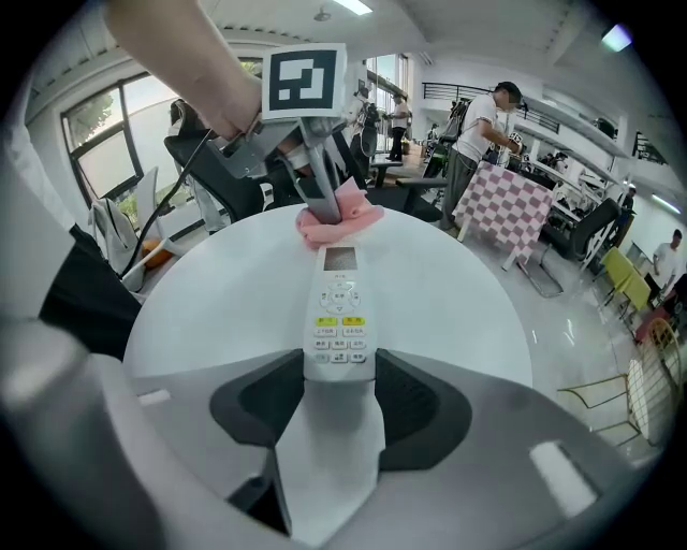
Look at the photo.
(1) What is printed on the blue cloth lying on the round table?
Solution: The cloth is pink, not blue.
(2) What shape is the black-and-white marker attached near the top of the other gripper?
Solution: The marker is square.
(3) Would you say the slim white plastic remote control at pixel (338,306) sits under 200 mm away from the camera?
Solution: yes
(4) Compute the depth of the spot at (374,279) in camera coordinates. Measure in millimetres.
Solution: About 186 mm from the camera.
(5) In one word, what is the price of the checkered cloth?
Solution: Unknown
